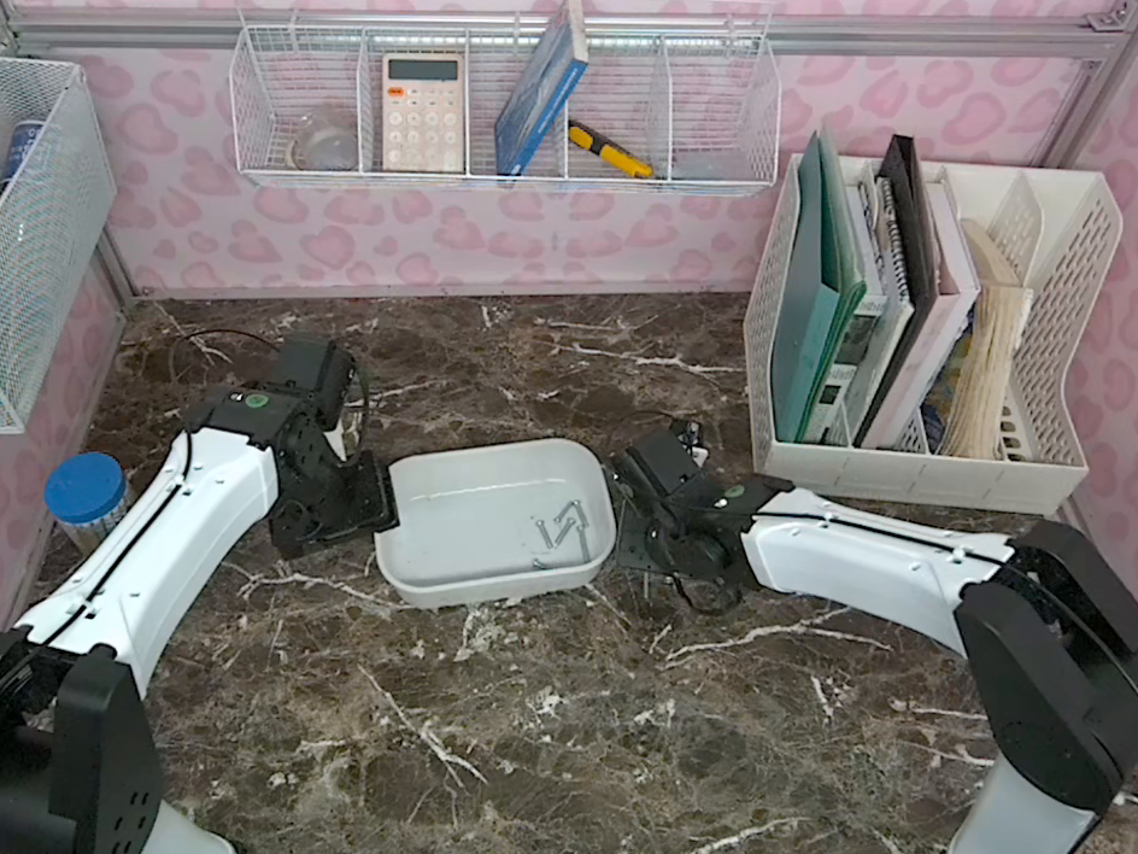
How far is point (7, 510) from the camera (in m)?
1.00
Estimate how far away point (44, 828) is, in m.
0.44
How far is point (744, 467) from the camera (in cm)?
105.1
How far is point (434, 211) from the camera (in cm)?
118.6
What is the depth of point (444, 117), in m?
0.97
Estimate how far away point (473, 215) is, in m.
1.19
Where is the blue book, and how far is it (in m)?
(538, 113), 0.911 m
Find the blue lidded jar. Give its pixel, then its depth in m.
(74, 481), 0.810 m
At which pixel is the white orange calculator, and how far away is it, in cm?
(422, 94), 96.7 cm
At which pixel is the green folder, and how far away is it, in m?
(816, 303), 0.816 m
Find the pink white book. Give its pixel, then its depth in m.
(952, 308), 0.810 m
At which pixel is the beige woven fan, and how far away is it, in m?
(989, 369), 0.927 m
